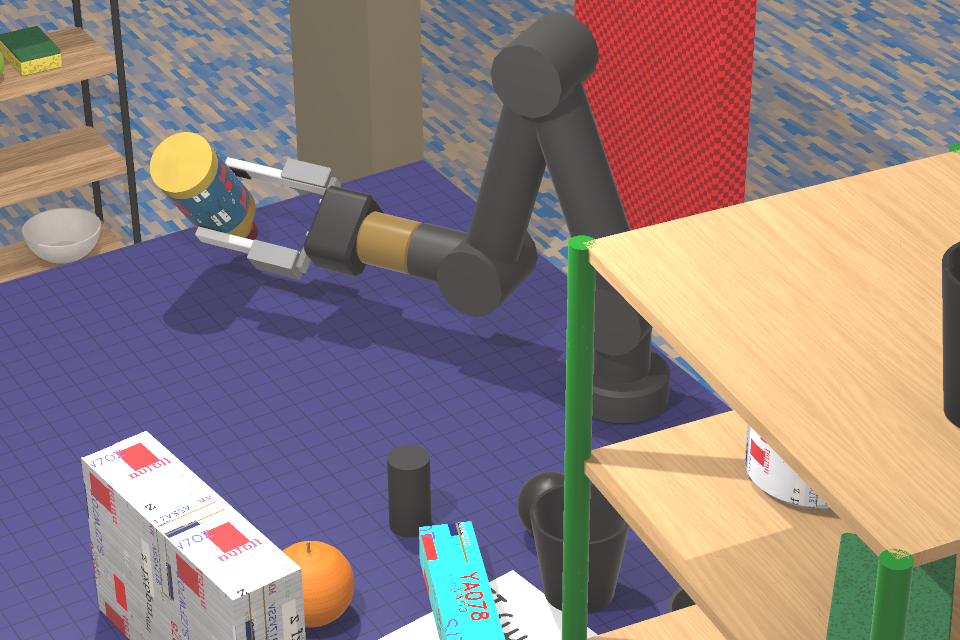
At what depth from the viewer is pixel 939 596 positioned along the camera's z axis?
52.11 inches

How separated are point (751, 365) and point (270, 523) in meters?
0.760

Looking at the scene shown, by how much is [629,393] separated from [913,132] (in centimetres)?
196.1

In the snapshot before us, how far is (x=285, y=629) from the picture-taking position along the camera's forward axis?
5.532 ft

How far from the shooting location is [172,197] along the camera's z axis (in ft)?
7.108

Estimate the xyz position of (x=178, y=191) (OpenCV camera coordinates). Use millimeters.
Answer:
(-279, -119, 2150)

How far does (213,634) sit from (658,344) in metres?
1.730

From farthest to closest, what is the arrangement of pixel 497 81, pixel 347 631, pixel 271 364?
pixel 271 364 > pixel 497 81 > pixel 347 631

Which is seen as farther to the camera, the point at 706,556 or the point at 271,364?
the point at 271,364

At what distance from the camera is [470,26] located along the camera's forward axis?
4.250 m

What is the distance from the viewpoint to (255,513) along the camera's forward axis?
1973mm

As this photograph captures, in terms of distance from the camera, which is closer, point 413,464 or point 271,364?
point 413,464

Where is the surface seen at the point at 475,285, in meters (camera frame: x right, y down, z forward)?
(-0.004, -0.031, 2.099)

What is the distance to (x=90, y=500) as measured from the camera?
1799mm

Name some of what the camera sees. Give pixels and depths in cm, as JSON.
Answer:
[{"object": "box", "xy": [182, 553], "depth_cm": 168.5}]

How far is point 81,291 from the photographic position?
2277 millimetres

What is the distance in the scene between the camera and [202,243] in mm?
2354

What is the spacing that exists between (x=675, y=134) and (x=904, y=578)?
2.174 metres
